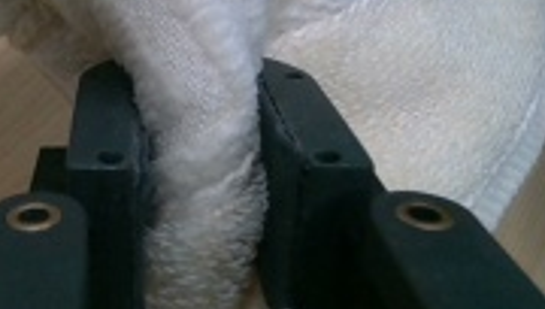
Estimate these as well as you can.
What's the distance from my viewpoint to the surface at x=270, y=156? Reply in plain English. Relative to the camera, the surface at x=270, y=156 sits at a depth of 3.5 in.
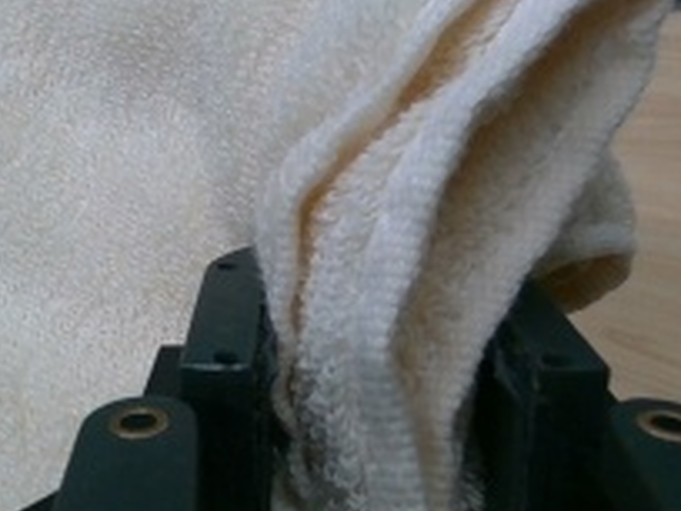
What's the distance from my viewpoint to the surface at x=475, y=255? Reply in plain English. Relative to the camera, the surface at x=475, y=255 sits at a depth of 3.0 in.
